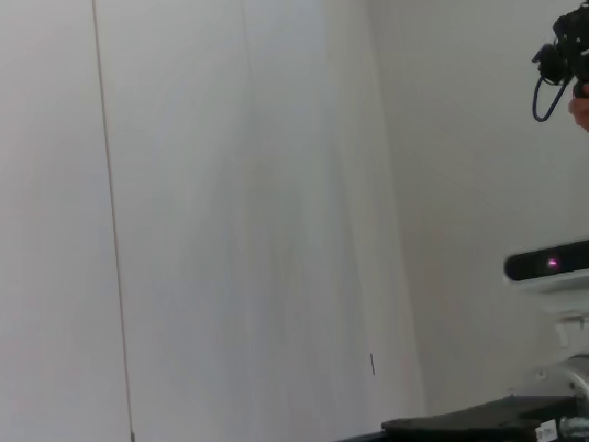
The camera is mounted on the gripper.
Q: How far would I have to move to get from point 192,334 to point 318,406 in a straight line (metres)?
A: 0.36
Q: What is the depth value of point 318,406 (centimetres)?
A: 104
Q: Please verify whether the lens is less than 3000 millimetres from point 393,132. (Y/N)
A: Y
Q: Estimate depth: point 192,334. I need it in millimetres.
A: 763
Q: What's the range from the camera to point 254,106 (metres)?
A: 1.01
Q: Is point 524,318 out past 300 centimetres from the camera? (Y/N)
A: N
